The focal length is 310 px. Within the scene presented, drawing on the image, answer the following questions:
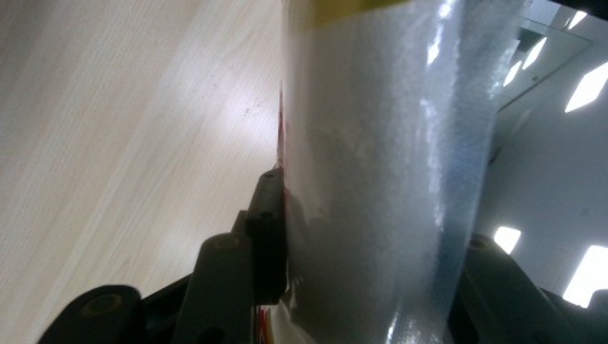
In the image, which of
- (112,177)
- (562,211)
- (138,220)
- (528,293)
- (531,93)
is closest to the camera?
(528,293)

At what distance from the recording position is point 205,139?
1.034ft

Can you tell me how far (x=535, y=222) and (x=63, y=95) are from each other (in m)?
2.589

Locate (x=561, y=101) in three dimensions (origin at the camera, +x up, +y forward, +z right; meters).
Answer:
(0.551, 2.399, 2.002)

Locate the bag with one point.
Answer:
(387, 178)

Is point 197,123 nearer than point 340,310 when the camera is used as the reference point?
No

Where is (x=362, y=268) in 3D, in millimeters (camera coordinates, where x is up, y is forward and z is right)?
(-20, 64, 12)

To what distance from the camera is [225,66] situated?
0.284 meters

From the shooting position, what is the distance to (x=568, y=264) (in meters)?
1.918

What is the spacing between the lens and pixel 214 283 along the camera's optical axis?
60 millimetres

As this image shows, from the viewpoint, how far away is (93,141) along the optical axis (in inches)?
7.85

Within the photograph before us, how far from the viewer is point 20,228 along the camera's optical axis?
18.5 cm

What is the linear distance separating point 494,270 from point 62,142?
0.717ft

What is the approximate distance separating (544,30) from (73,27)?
11.711 feet

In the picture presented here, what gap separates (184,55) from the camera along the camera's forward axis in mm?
232

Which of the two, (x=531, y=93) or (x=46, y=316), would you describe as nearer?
(x=46, y=316)

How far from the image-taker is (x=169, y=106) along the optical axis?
9.69 inches

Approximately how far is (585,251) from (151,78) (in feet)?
8.453
